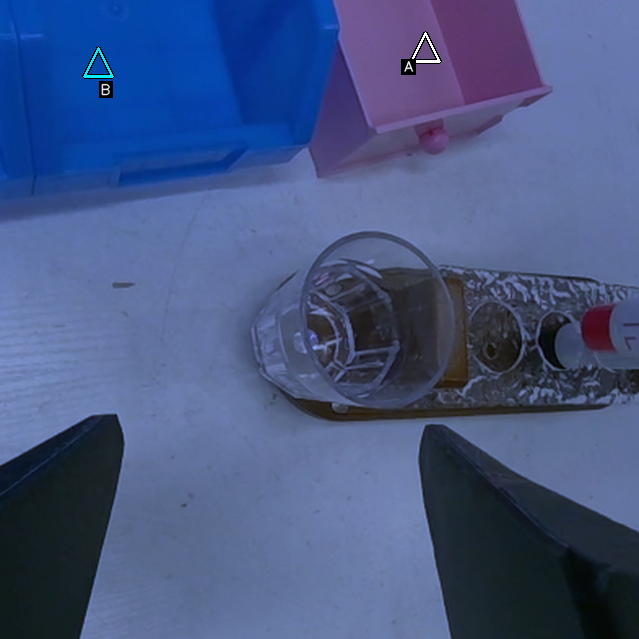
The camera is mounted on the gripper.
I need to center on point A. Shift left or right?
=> Going by the photo, right.
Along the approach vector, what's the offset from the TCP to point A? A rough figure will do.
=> Roughly 40 cm.
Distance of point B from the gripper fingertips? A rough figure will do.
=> The gap is 31 cm.
